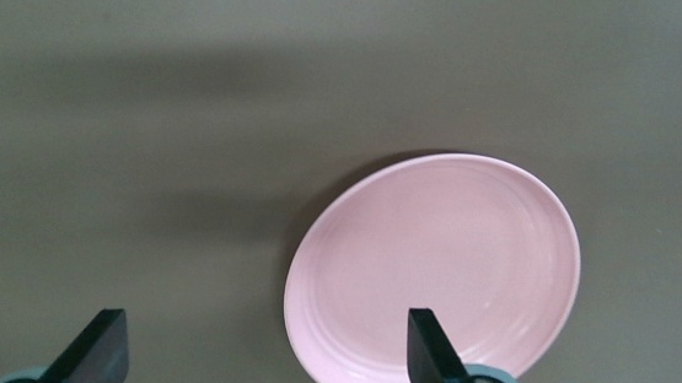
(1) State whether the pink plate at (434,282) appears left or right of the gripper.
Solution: right
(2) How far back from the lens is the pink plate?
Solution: 332 millimetres
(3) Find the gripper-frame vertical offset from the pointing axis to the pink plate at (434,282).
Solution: down 53 millimetres
